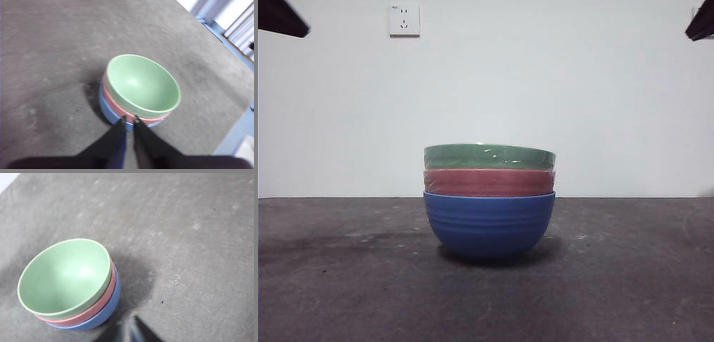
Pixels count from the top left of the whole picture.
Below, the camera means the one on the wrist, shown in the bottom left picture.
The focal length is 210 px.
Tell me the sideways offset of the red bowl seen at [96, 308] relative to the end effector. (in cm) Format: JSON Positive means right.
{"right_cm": -4.5}
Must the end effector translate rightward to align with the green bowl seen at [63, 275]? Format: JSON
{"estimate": false}
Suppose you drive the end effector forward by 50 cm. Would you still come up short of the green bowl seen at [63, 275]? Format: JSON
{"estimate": false}
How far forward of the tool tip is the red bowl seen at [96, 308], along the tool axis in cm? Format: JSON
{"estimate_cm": 15.8}
